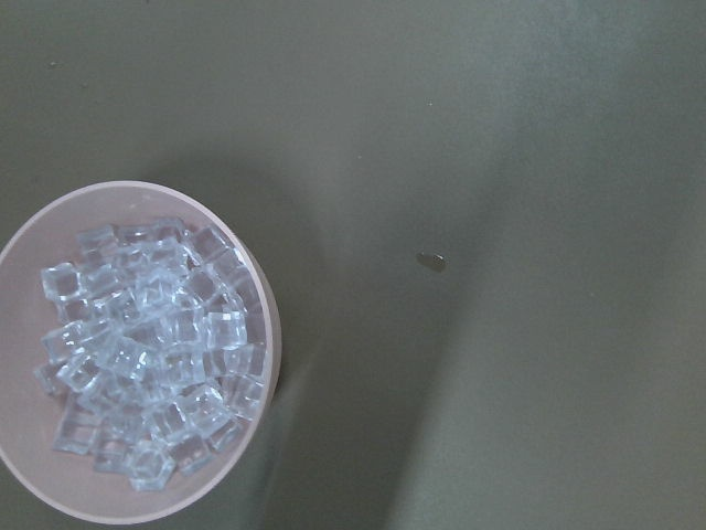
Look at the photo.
Operator: How much distance separates the camera from the surface at <530, 465>? Roughly is fine.
Robot: approximately 34 centimetres
Operator: camera to the surface at <179, 331> distance pls
Roughly is fine.
Robot: approximately 34 centimetres
Operator: Say whether the surface at <83, 505> is located less than 20 centimetres from the camera that shot this. (yes/no)
Robot: no
Operator: how far is it the surface at <118, 481> to the surface at <530, 465>
Roughly is fine.
Robot: approximately 27 centimetres
Operator: Is the surface at <56, 502> more distant from the camera than 58 centimetres? (yes/no)
Robot: no
